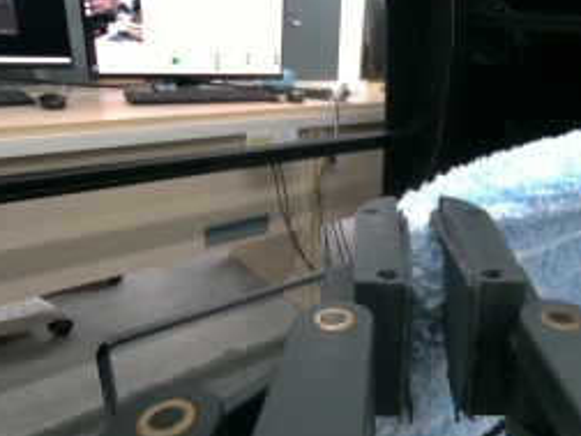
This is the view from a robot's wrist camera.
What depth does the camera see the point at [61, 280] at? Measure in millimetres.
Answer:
1330 mm
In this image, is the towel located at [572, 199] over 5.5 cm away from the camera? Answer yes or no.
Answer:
Yes
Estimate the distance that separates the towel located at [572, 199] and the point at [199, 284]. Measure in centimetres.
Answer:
191.9 cm
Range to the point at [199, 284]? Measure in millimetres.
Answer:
1984 mm
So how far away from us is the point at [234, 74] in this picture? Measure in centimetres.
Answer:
172.5 cm
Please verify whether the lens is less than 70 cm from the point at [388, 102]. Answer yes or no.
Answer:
No
